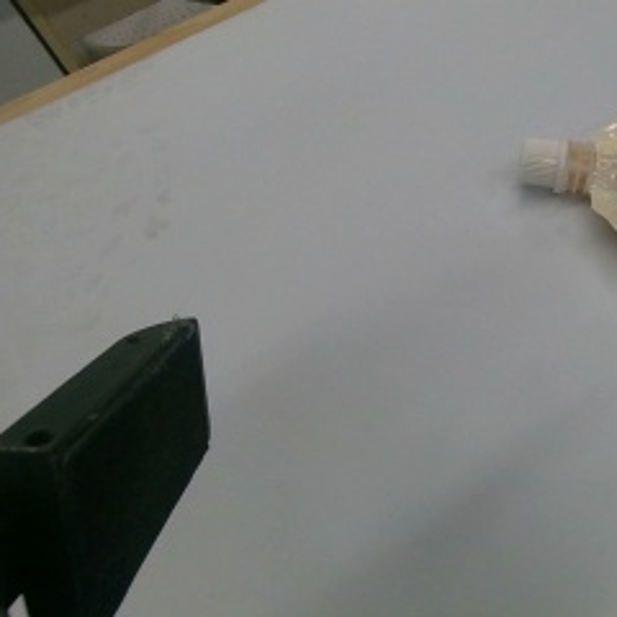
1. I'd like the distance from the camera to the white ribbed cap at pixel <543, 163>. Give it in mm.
207
